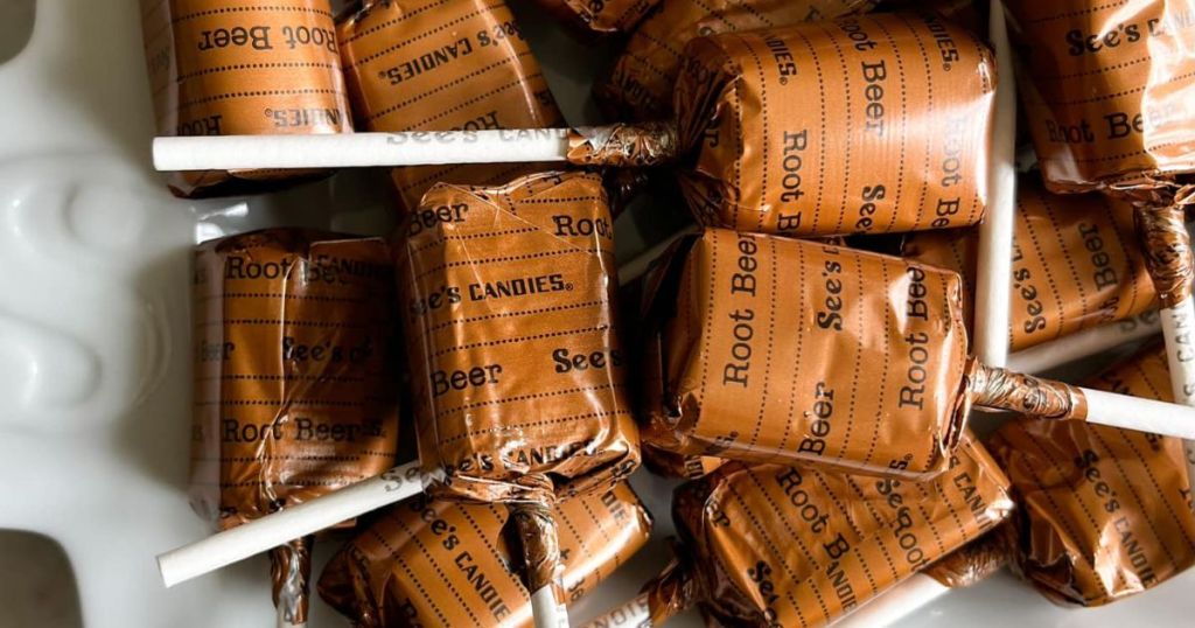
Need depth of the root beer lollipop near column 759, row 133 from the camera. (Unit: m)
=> 0.170 meters
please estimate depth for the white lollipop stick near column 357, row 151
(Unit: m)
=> 0.171 meters
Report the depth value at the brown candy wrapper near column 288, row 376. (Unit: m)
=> 0.179 meters
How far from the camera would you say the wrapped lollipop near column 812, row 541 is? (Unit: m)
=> 0.189 meters
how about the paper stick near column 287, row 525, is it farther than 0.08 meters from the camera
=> Yes
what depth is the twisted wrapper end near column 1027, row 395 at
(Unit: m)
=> 0.180 meters
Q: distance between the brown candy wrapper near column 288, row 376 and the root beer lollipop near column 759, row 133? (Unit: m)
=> 0.057 meters
